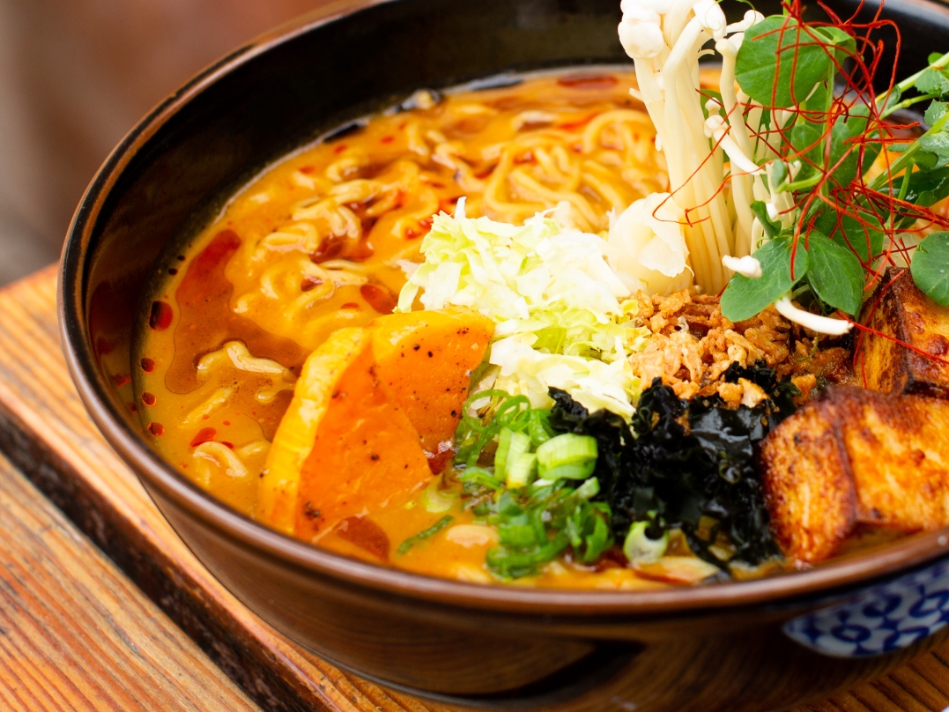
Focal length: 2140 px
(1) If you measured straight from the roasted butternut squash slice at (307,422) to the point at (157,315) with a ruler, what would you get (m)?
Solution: about 0.063 m
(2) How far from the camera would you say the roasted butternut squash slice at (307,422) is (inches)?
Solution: about 14.7 in
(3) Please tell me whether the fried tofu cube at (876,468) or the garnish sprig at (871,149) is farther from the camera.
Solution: the garnish sprig
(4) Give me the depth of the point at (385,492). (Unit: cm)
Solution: about 37.8 cm
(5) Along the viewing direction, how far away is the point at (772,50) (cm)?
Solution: about 39.5 cm
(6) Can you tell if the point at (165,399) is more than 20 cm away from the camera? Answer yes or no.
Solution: yes
